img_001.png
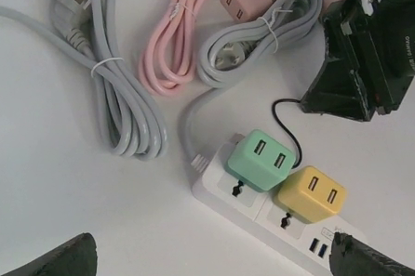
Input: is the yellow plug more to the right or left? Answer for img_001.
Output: right
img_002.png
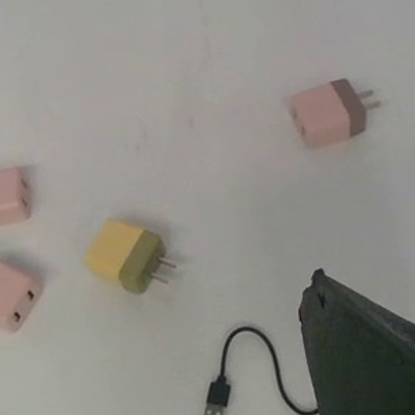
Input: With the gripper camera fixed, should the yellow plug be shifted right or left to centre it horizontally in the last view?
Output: right
